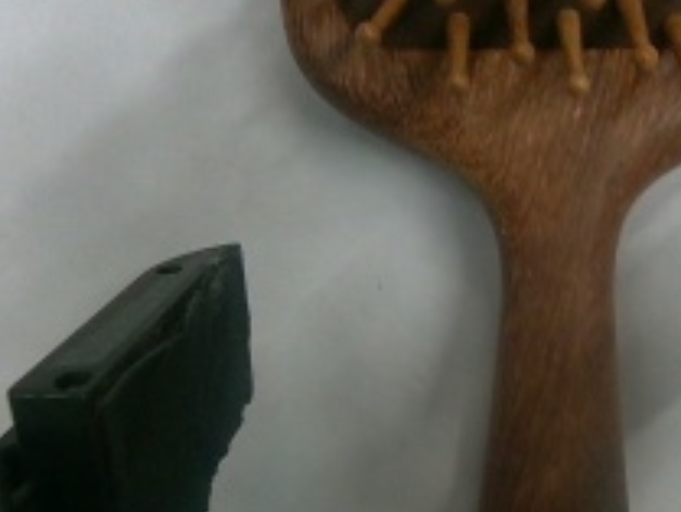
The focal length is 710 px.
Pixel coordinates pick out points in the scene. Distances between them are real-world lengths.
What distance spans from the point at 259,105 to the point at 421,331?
4.6 cm

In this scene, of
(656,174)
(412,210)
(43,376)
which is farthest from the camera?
(412,210)

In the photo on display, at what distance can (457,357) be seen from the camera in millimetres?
118

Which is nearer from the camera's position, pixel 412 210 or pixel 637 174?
pixel 637 174

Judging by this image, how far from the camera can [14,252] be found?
0.424ft

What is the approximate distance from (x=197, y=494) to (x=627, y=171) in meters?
0.071

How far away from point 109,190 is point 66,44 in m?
0.025

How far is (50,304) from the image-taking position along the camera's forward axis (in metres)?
0.129

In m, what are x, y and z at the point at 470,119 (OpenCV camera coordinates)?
(0.019, -0.020, 0.100)

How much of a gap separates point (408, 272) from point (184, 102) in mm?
47

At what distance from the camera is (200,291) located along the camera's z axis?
0.086 m

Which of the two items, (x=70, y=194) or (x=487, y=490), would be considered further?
(x=70, y=194)

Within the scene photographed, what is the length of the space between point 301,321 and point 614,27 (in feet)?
0.222

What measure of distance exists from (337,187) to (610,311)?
49mm

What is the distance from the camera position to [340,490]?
123 millimetres

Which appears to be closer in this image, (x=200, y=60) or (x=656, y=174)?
(x=656, y=174)

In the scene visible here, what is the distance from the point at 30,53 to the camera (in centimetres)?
12.7

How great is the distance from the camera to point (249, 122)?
122 mm

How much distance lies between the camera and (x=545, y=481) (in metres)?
0.088

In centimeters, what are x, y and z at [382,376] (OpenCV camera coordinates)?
(0.8, 2.1, 12.1)

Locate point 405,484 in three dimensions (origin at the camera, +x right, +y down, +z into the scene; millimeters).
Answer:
(11, 39, 121)

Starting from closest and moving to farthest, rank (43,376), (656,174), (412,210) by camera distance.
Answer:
(43,376)
(656,174)
(412,210)

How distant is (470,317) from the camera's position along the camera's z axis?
11.8cm
